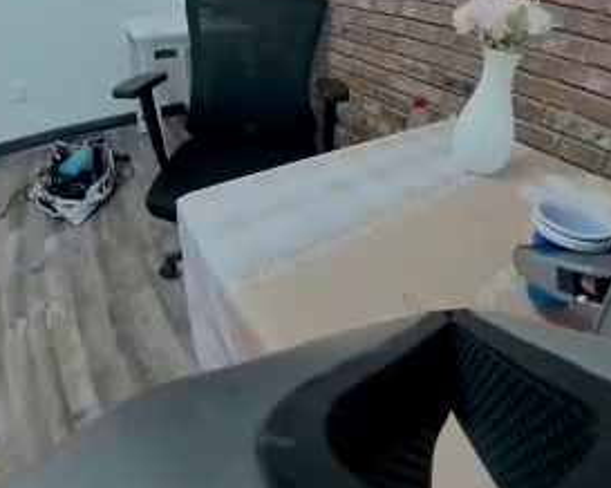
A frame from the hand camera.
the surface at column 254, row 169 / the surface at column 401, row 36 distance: 64.4 cm.
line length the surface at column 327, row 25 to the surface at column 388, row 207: 104.9 cm.
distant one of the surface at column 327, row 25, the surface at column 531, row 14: The surface at column 327, row 25.
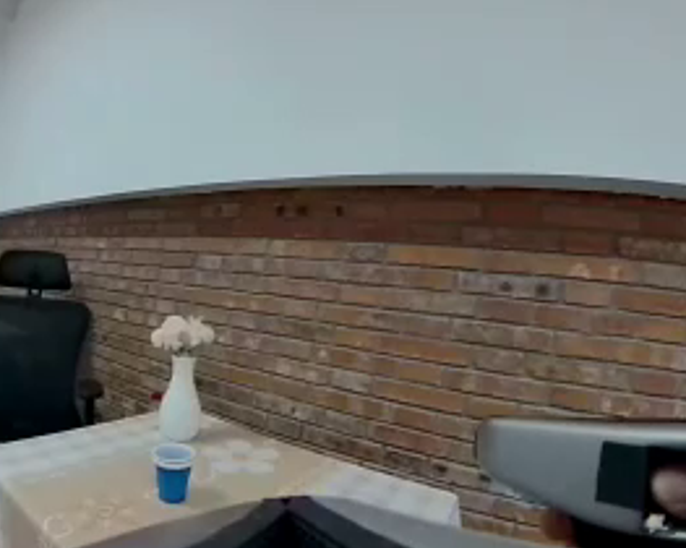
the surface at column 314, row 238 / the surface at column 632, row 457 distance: 106.5 cm.
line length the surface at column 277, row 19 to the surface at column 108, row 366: 146.0 cm.
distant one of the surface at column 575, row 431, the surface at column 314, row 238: The surface at column 314, row 238.
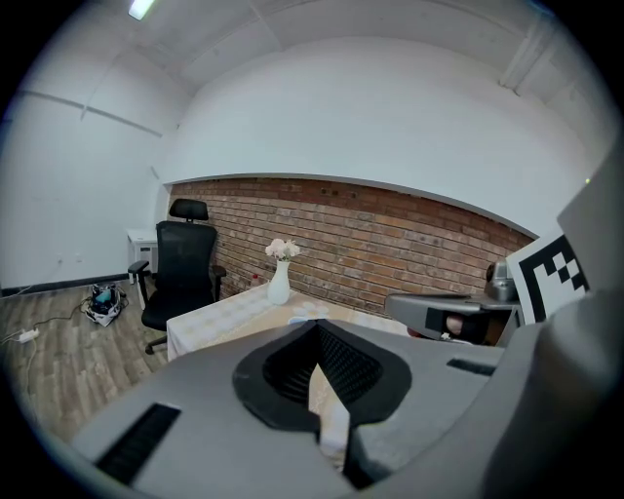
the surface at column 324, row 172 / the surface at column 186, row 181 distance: 166.1 cm.
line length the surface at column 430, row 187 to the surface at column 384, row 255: 45.1 cm.
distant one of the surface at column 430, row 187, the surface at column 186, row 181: The surface at column 186, row 181.
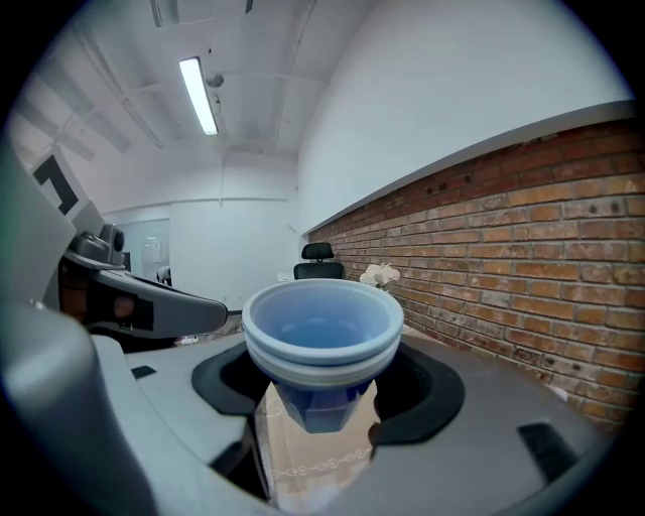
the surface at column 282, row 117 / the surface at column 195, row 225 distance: 233.1 cm.
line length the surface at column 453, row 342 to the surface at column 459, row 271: 32.3 cm.
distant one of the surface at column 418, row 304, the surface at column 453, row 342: The surface at column 418, row 304.
